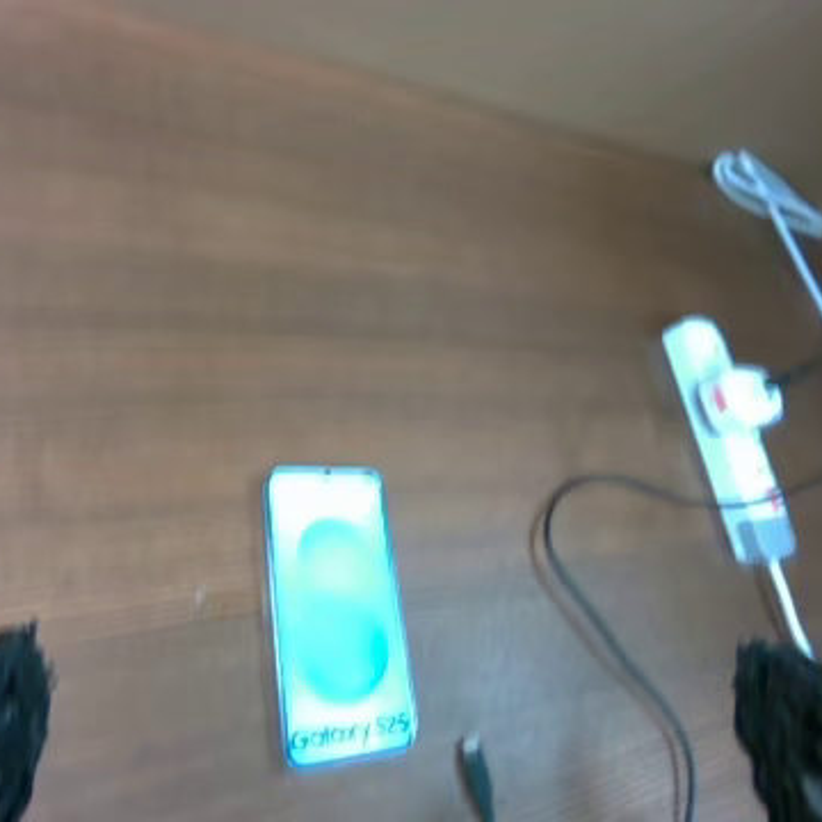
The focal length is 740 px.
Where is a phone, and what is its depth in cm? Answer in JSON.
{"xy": [343, 663], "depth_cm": 37.4}
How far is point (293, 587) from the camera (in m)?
0.375
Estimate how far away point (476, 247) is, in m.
0.562
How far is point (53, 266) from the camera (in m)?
0.383
